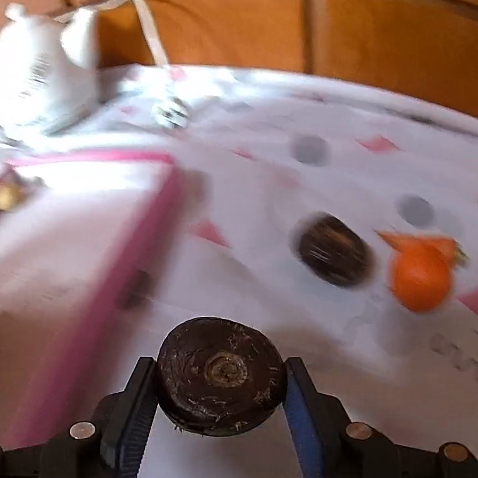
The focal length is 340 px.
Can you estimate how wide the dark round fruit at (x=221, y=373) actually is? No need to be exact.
4 cm

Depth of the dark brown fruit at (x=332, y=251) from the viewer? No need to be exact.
18 cm

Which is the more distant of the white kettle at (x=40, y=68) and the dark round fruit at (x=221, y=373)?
the white kettle

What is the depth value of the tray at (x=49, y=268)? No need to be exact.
21 cm

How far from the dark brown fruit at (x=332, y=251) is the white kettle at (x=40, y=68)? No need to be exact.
38 cm

